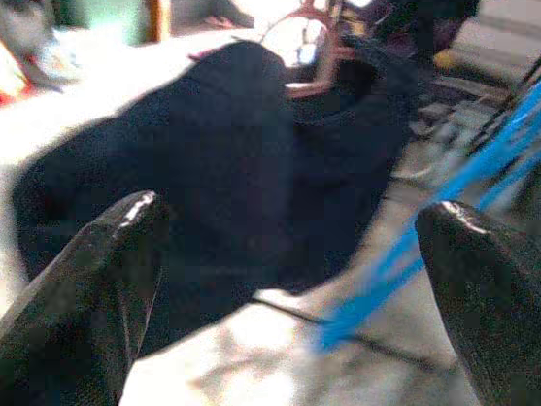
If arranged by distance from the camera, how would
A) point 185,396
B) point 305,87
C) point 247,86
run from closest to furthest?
point 247,86
point 305,87
point 185,396

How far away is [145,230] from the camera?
8.4 centimetres

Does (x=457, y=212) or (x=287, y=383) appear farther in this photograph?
(x=287, y=383)

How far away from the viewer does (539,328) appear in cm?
6.2

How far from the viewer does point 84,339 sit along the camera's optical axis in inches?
2.41

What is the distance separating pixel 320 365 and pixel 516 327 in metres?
0.884

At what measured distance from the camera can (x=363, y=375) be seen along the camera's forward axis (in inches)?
34.50

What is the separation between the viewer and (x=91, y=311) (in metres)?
0.062

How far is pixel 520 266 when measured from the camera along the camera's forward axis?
0.226 feet

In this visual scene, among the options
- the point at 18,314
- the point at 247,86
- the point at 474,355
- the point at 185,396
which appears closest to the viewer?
the point at 18,314

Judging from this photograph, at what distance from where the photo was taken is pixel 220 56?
0.205 m

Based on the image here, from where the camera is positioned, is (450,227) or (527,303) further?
(450,227)

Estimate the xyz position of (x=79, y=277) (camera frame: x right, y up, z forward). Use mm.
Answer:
(-31, -12, 64)

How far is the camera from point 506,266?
0.231ft

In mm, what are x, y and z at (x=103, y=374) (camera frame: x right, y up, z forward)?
(-28, -29, 67)

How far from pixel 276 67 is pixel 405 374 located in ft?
2.832

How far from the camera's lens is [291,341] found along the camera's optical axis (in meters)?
0.912

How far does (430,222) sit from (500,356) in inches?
1.37

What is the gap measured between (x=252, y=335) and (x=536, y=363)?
2.932ft

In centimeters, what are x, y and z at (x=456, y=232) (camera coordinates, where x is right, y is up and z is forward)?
(4.0, -0.6, 8.6)

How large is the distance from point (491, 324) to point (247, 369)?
0.854m

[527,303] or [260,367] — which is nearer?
[527,303]

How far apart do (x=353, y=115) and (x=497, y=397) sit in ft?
0.787
